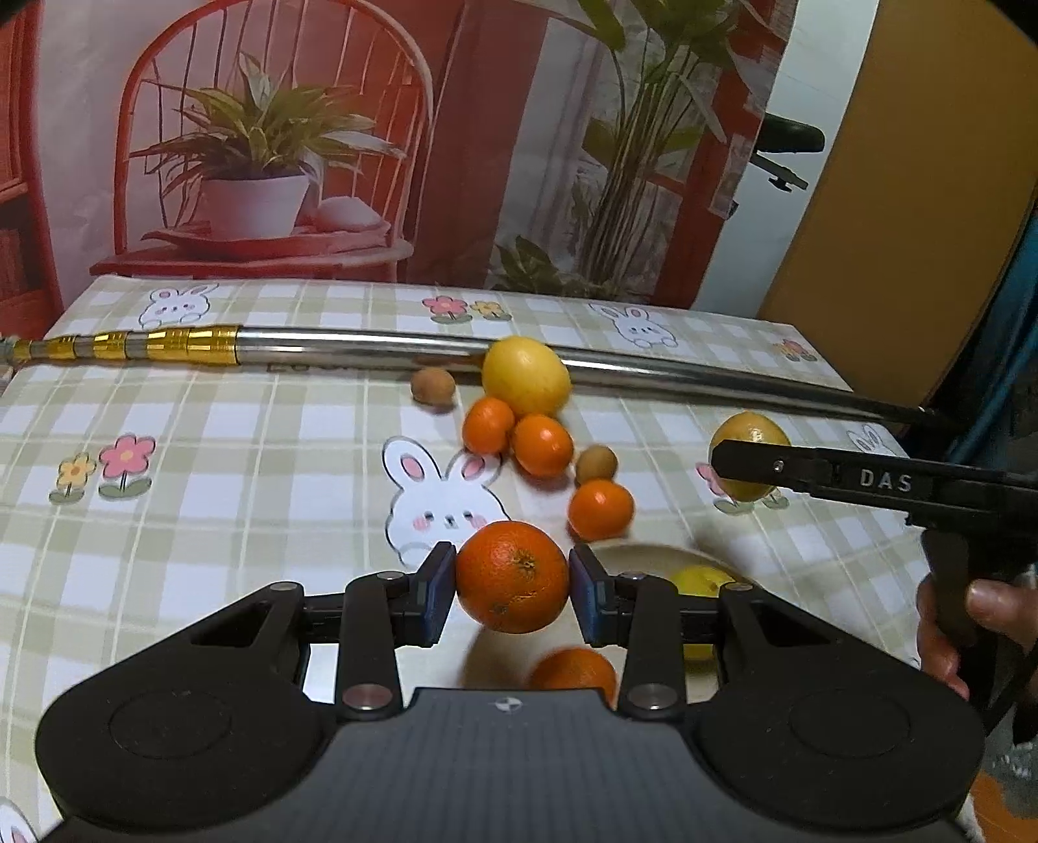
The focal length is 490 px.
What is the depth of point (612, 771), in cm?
4.6
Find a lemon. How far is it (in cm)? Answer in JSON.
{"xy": [747, 425], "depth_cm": 21.5}
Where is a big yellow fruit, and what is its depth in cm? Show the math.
Location: (524, 373)
Edge pixels: (489, 350), (564, 404)
Size in pixels = √((564 - 489)² + (404 - 350)²) = 92 px
True size ≈ 5.8 cm
Depth = focal length × true size / size in pixels = 490 × 5.8 / 92 = 30.9 cm
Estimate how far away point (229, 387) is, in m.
0.285
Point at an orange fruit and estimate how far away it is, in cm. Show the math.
Location: (510, 572)
Edge pixels: (512, 521), (512, 632)
Size in pixels = 632 - 521 = 111 px
True size ≈ 3.2 cm
Depth = focal length × true size / size in pixels = 490 × 3.2 / 111 = 14.1 cm
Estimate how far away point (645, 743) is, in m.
0.051
